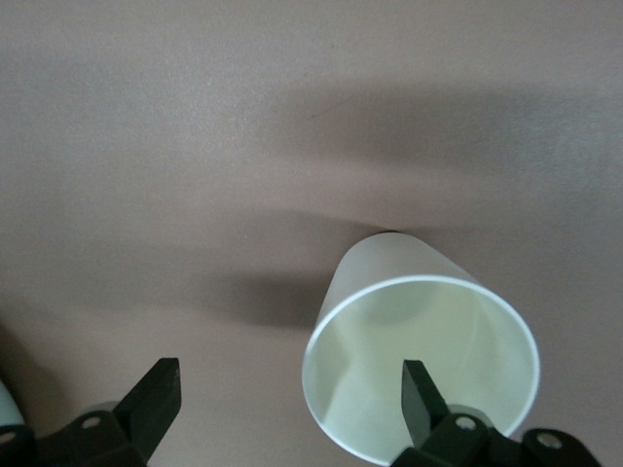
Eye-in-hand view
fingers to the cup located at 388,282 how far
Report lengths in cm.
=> The cup located at 388,282 is 7.7 cm away.
